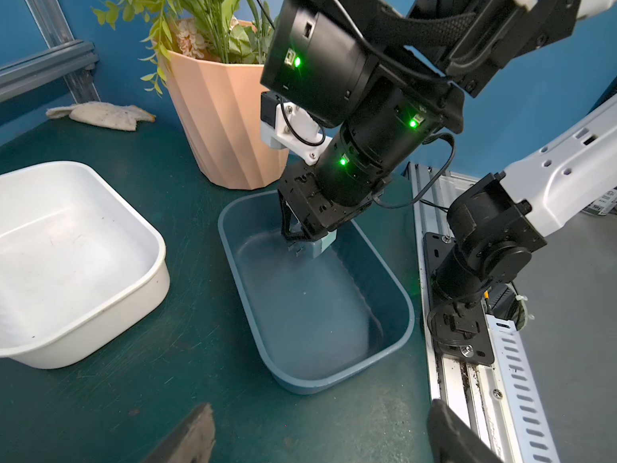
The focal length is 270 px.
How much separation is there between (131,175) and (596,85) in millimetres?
756

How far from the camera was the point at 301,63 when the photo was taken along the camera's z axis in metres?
0.158

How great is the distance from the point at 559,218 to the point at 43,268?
0.544 m

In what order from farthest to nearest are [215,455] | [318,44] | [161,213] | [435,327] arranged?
1. [161,213]
2. [435,327]
3. [215,455]
4. [318,44]

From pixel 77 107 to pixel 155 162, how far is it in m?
0.189

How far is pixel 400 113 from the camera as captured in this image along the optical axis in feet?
0.589

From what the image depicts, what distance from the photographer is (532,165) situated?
246mm

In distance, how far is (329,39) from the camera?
15.1 cm

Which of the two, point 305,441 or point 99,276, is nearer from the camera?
point 305,441

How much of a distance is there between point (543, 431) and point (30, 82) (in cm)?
81.7

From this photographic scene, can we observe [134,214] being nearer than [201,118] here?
Yes

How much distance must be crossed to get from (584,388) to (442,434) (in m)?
0.378

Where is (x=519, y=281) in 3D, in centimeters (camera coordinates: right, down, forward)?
(31.8, 7.0, 38.4)

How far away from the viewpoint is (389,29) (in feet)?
0.485

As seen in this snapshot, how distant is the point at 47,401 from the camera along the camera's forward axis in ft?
0.787

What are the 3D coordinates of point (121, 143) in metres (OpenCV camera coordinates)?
(-0.331, -0.145, 0.501)

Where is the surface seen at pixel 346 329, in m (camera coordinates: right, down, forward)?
(0.045, 0.108, 0.307)

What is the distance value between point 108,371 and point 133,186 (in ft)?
0.873

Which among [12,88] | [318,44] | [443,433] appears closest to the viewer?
[443,433]

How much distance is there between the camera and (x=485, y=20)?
13.8 cm

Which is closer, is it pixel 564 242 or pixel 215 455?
pixel 215 455

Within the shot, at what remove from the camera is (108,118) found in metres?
0.520

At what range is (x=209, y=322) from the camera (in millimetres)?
300
